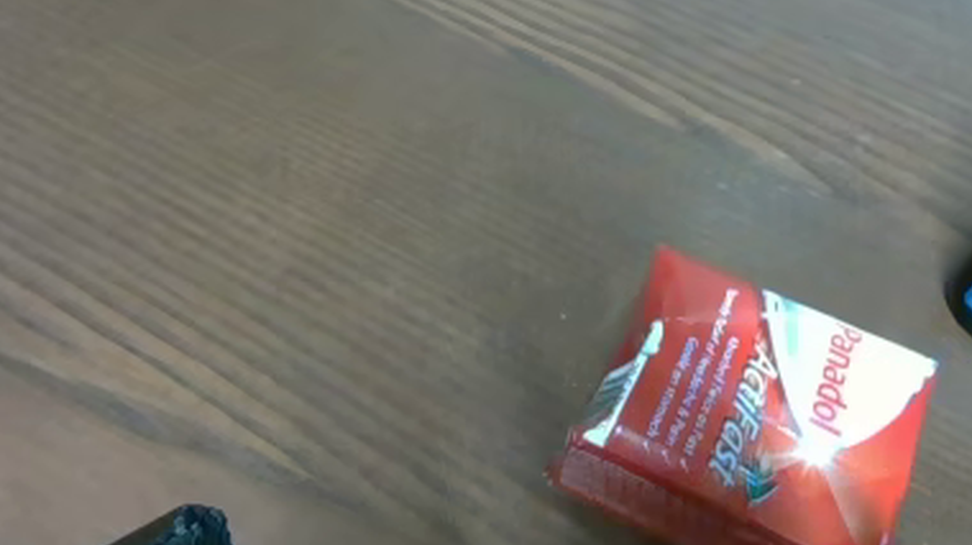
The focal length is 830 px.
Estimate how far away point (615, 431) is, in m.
0.202
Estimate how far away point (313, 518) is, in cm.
20.9
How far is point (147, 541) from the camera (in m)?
0.085
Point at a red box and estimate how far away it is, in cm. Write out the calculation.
Pixel: (743, 441)
Endpoints: (613, 364), (902, 500)
Apparent span = sqrt((902 - 613)**2 + (500 - 364)**2) = 319 px
True span ~ 7.9 cm
Distance = focal length * true span / apparent span = 830 * 7.9 / 319 = 20.6 cm
